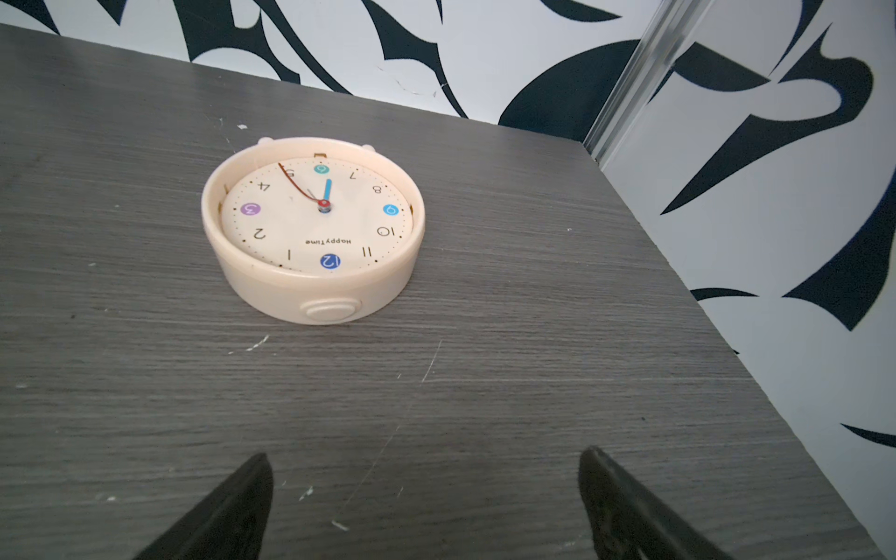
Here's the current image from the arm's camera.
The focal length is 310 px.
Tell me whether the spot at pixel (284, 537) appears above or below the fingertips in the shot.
Below

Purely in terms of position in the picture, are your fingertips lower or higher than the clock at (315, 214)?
Lower

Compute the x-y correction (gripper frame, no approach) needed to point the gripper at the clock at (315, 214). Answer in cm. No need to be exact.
Left: 7 cm / up: 4 cm

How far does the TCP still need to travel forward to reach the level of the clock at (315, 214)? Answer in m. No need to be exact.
0.12 m

